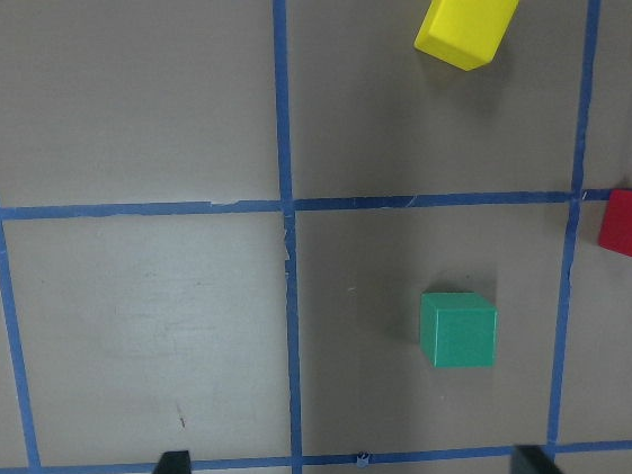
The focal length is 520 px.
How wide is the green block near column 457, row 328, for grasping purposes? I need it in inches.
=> About 2.6 in.
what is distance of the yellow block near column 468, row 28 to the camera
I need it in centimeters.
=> About 36.0 cm.
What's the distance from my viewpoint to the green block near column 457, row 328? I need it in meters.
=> About 0.412 m.
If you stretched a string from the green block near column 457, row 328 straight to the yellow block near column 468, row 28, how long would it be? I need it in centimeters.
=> About 21.9 cm.
